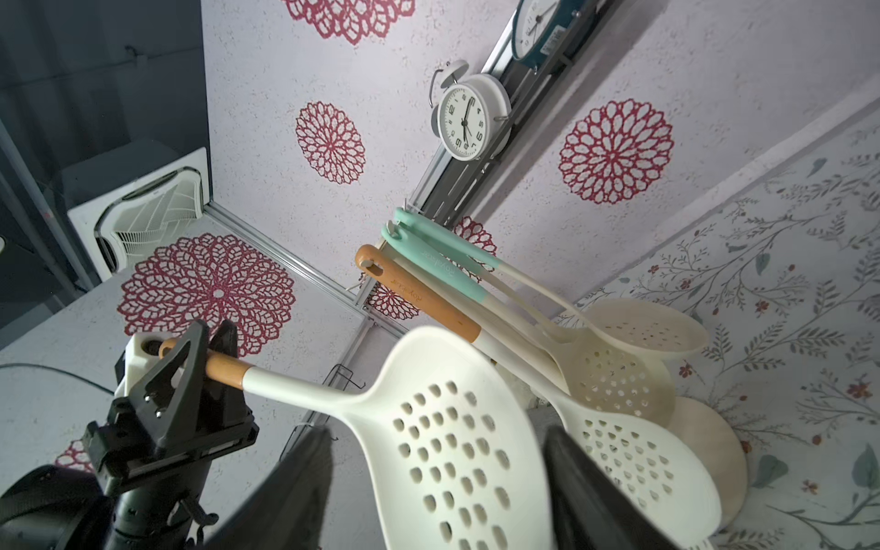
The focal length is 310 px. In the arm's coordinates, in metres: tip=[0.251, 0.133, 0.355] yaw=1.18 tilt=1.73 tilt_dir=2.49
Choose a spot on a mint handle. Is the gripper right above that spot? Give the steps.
Mint handle: pixel (441, 267)
Where the gripper would land: below the image
Error right in the image ≈ 0.020 m
Error up in the image ≈ 0.193 m
Image right, in the arm's axes = (cos(yaw), sin(yaw)) = (cos(1.18), sin(1.18)) = (0.381, 0.925)
Image up, in the arm's axes = (-sin(yaw), cos(yaw)) = (-0.925, 0.381)
Move = error right × image right + error up × image up = 0.020 × (0.381, 0.925) + 0.193 × (-0.925, 0.381) = (-0.171, 0.092) m
Goal = tip + move = (0.251, 0.133) + (-0.171, 0.092) = (0.080, 0.225) m
Distance to move = √((-0.171)² + 0.092²) = 0.194 m
Lined up (within 0.02 m)? 0.194 ≥ 0.02, so no
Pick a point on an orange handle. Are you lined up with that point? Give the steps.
Orange handle: pixel (419, 297)
Where the gripper would land: below the image
Error right in the image ≈ -0.008 m
Error up in the image ≈ 0.173 m
Image right, in the arm's axes = (cos(yaw), sin(yaw)) = (cos(1.18), sin(1.18)) = (0.381, 0.925)
Image up, in the arm's axes = (-sin(yaw), cos(yaw)) = (-0.925, 0.381)
Move = error right × image right + error up × image up = -0.008 × (0.381, 0.925) + 0.173 × (-0.925, 0.381) = (-0.163, 0.059) m
Goal = tip + move = (0.251, 0.133) + (-0.163, 0.059) = (0.088, 0.192) m
Distance to move = √((-0.163)² + 0.059²) = 0.173 m
Lined up (within 0.02 m)? 0.173 ≥ 0.02, so no
